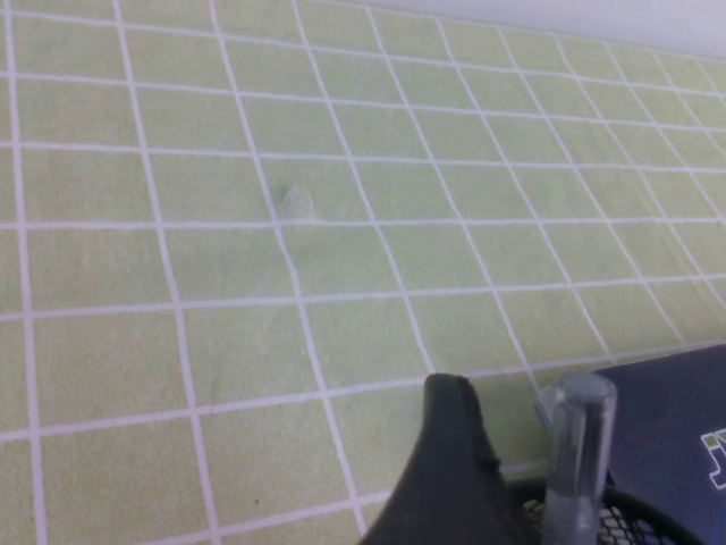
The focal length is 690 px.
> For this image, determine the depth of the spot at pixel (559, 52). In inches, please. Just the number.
18.3
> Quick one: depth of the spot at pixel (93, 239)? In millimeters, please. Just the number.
257
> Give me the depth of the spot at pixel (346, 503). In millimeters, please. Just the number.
230
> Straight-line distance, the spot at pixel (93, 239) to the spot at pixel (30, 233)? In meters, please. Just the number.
0.021
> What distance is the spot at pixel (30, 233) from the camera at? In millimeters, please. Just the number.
249
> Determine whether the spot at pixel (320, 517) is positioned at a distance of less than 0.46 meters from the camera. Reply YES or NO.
YES
